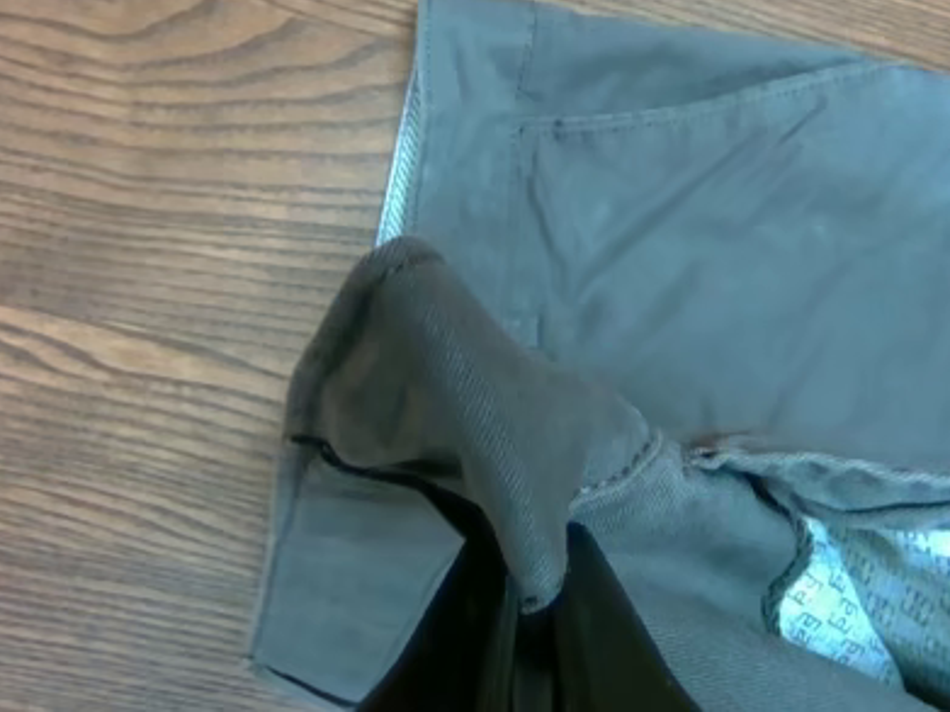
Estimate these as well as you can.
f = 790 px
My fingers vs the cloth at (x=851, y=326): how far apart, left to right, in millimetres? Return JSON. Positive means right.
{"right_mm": 118}
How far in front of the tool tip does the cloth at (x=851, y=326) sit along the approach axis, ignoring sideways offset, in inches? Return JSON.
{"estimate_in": 7}
